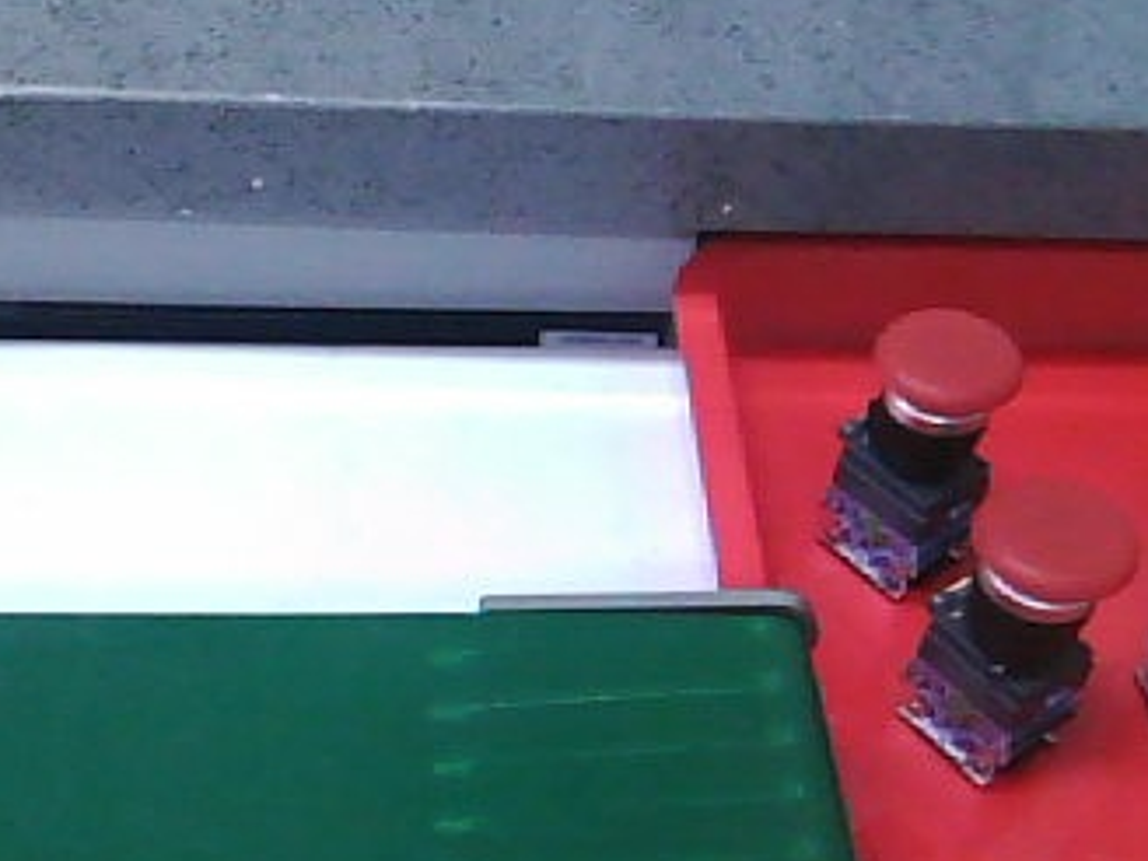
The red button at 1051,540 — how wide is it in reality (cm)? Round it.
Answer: Approximately 4 centimeters.
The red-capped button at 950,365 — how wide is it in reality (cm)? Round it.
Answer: Approximately 4 centimeters.
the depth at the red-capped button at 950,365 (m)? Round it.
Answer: Approximately 0.44 meters.
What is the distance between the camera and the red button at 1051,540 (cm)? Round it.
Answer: Approximately 40 centimeters.
